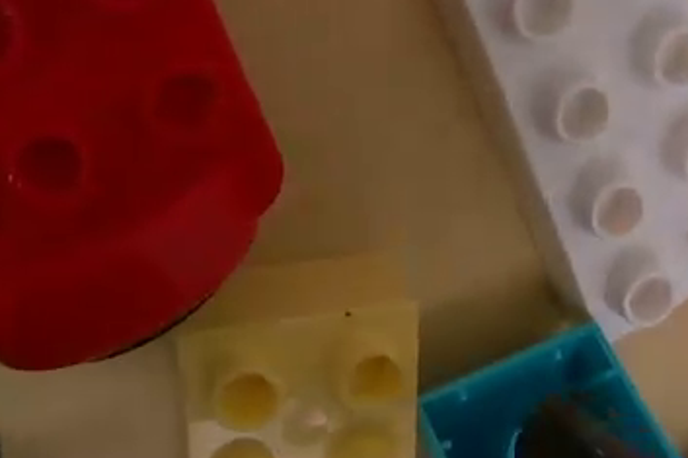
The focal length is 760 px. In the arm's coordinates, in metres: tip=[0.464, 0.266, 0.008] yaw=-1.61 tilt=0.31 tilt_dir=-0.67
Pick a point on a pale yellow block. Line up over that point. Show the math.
Pale yellow block: pixel (301, 390)
Going straight down, the gripper lands at: (247, 416)
Offset right in the picture ≈ 0.008 m
Offset up in the picture ≈ 0.002 m
Picture right, in the arm's axes = (cos(yaw), sin(yaw)) = (cos(-1.61), sin(-1.61)) = (-0.039, -0.999)
Picture up, in the arm's axes = (-sin(yaw), cos(yaw)) = (0.999, -0.039)
Move = offset right × picture right + offset up × picture up = 0.008 × (-0.039, -0.999) + 0.002 × (0.999, -0.039) = (0.002, -0.008) m
Target = tip + move = (0.464, 0.266) + (0.002, -0.008) = (0.466, 0.258) m
Length of the move = √(0.002² + (-0.008)²) = 0.008 m
Lined up before moving (within 0.02 m)? 0.008 < 0.02, so yes
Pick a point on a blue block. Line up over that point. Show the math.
Blue block: pixel (474, 416)
Going straight down, the gripper lands at: (247, 416)
Offset right in the picture ≈ 0.037 m
Offset up in the picture ≈ -0.011 m
Picture right, in the arm's axes = (cos(yaw), sin(yaw)) = (cos(-1.61), sin(-1.61)) = (-0.039, -0.999)
Picture up, in the arm's axes = (-sin(yaw), cos(yaw)) = (0.999, -0.039)
Move = offset right × picture right + offset up × picture up = 0.037 × (-0.039, -0.999) + (-0.011) × (0.999, -0.039) = (-0.012, -0.037) m
Target = tip + move = (0.464, 0.266) + (-0.012, -0.037) = (0.452, 0.229) m
Length of the move = √((-0.012)² + (-0.037)²) = 0.039 m
Lined up before moving (within 0.02 m)? 0.039 ≥ 0.02, so no
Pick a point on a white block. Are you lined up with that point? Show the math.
White block: pixel (577, 34)
Going straight down, the gripper lands at: (247, 416)
Offset right in the picture ≈ 0.051 m
Offset up in the picture ≈ 0.048 m
Picture right, in the arm's axes = (cos(yaw), sin(yaw)) = (cos(-1.61), sin(-1.61)) = (-0.039, -0.999)
Picture up, in the arm's axes = (-sin(yaw), cos(yaw)) = (0.999, -0.039)
Move = offset right × picture right + offset up × picture up = 0.051 × (-0.039, -0.999) + 0.048 × (0.999, -0.039) = (0.046, -0.053) m
Target = tip + move = (0.464, 0.266) + (0.046, -0.053) = (0.510, 0.213) m
Length of the move = √(0.046² + (-0.053)²) = 0.070 m
Lined up (within 0.02 m)? 0.070 ≥ 0.02, so no
